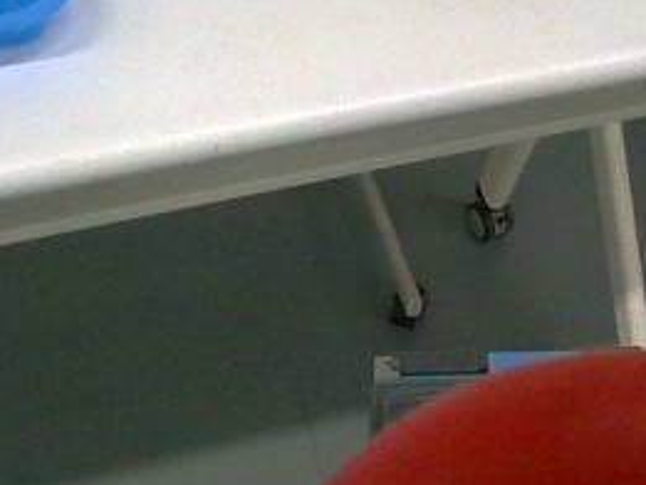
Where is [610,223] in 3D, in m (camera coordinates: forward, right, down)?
(1.053, 0.307, -0.020)

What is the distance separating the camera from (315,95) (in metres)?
0.562

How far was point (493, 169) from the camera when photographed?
129.6 centimetres

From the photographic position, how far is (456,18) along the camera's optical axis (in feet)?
1.982

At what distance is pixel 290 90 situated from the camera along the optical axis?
564 millimetres

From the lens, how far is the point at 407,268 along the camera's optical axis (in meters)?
1.267

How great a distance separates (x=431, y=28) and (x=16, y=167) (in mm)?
245

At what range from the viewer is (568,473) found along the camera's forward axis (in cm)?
6.5

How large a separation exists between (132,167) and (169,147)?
2.2 cm

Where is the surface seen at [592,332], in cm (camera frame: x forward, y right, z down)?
(130.8, 36.0, 12.1)

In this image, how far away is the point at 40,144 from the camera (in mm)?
537

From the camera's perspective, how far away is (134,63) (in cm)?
57.5

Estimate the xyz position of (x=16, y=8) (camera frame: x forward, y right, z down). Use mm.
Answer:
(601, -172, -132)

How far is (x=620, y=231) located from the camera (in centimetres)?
104.6
